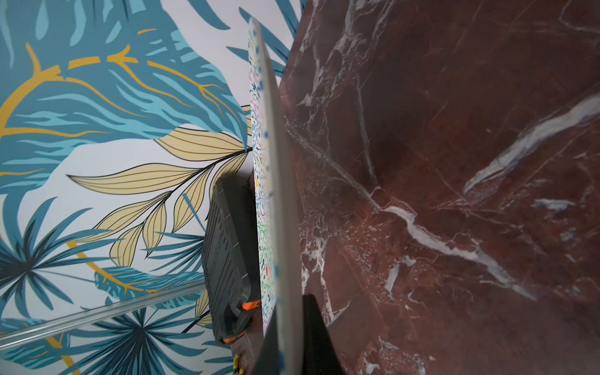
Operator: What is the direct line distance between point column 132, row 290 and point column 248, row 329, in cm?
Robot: roughly 46 centimetres
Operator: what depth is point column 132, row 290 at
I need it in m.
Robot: roughly 0.73 metres
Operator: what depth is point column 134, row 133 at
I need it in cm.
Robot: roughly 39 centimetres
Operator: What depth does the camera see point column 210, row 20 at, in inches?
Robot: roughly 13 inches
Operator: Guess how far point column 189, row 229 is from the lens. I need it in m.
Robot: roughly 0.63 metres
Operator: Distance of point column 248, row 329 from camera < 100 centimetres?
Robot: yep
